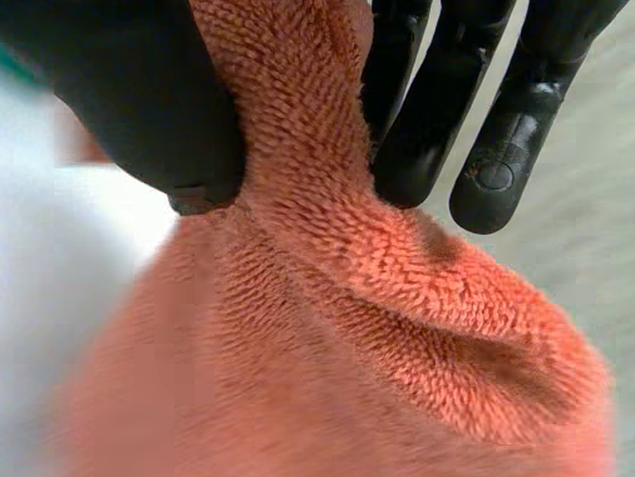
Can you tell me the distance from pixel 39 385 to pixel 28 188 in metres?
0.207

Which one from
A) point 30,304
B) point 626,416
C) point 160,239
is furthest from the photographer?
point 160,239

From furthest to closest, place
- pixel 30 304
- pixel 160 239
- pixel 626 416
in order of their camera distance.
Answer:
pixel 160 239, pixel 626 416, pixel 30 304

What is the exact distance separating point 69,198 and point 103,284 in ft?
0.350

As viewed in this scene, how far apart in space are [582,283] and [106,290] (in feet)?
1.731

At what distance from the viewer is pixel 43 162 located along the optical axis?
0.531 meters

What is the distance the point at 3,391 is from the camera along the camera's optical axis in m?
0.345

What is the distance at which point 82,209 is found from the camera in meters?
0.547

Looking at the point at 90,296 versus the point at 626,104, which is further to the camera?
the point at 626,104

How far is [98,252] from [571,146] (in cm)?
56.4

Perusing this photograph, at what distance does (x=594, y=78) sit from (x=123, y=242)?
1.994 feet

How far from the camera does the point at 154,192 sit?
73.4 centimetres

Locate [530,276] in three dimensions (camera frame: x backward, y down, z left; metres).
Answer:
(-0.592, 0.046, -0.257)

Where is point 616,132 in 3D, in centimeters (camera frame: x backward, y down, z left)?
(-58.0, -12.9, -36.3)

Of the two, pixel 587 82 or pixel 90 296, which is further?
pixel 587 82

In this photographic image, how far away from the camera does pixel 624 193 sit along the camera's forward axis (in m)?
0.568

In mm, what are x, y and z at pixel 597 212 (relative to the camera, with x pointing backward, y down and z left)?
(-575, -31, -334)

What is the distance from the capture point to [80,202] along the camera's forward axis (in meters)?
0.551

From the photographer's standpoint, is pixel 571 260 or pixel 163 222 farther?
pixel 163 222

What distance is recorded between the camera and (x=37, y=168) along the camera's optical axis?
0.514m

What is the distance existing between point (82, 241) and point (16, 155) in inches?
4.20

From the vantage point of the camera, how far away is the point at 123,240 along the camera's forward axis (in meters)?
0.587

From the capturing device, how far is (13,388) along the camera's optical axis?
1.159 ft
